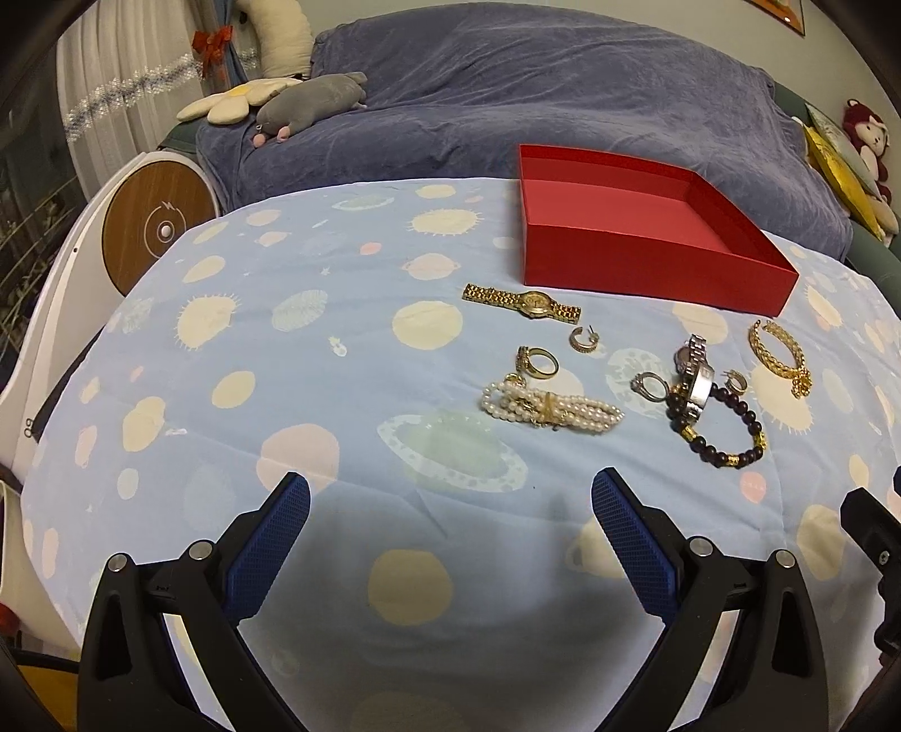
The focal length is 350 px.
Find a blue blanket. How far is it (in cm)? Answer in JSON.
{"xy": [477, 80], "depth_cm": 86.6}
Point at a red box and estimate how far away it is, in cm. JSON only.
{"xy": [624, 224], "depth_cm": 29.9}
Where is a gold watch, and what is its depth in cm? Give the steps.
Pixel: (533, 303)
Edge pixels: (463, 292), (580, 312)
Span in pixels = sqrt((580 - 463)^2 + (312 - 292)^2) = 119 px
Physical span ≈ 7.9 cm
Distance from the camera = focal length * physical span / span in pixels = 350 * 7.9 / 119 = 23.2 cm
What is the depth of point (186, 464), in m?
0.16
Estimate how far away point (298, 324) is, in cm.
22.8
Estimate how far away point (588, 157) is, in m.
0.34
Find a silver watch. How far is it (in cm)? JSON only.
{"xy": [692, 367], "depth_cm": 16.4}
